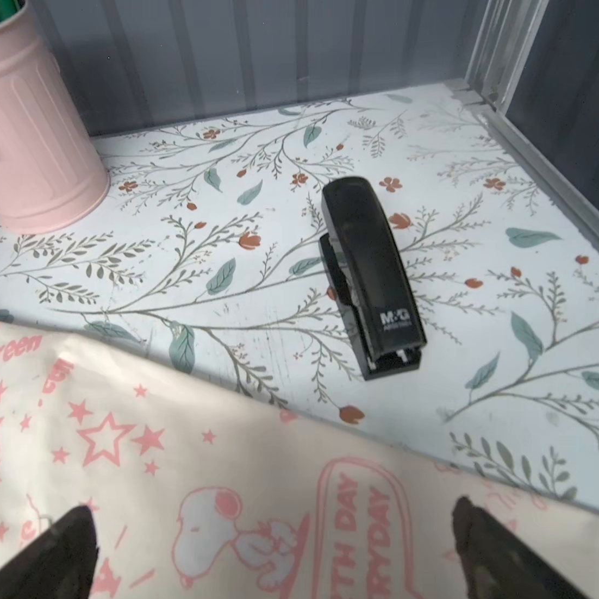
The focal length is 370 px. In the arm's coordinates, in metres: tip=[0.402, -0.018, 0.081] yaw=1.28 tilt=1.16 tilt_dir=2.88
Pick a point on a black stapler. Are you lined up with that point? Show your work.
Black stapler: pixel (372, 276)
Going straight down, the gripper lands at: (297, 568)
Error right in the picture ≈ 0.041 m
Error up in the picture ≈ 0.114 m
Picture right, in the arm's axes = (cos(yaw), sin(yaw)) = (cos(1.28), sin(1.28)) = (0.287, 0.958)
Picture up, in the arm's axes = (-sin(yaw), cos(yaw)) = (-0.958, 0.287)
Move = error right * picture right + error up * picture up = 0.041 * (0.287, 0.958) + 0.114 * (-0.958, 0.287) = (-0.097, 0.072) m
Target = tip + move = (0.402, -0.018) + (-0.097, 0.072) = (0.305, 0.054) m
Distance to move = sqrt((-0.097)^2 + 0.072^2) = 0.121 m
Lined up (within 0.02 m)? 0.121 >= 0.02, so no
